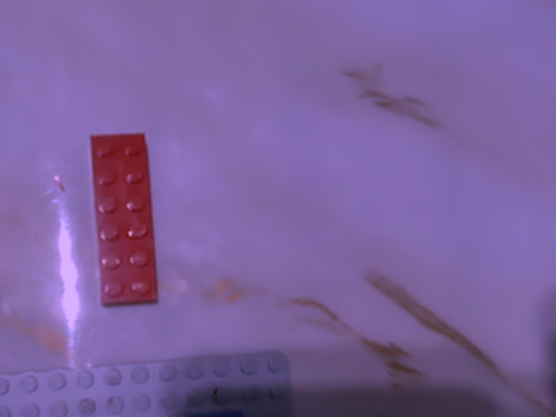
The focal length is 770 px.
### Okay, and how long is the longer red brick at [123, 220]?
1.9 inches

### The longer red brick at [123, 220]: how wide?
0.6 inches

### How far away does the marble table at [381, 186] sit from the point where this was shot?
9.1 inches

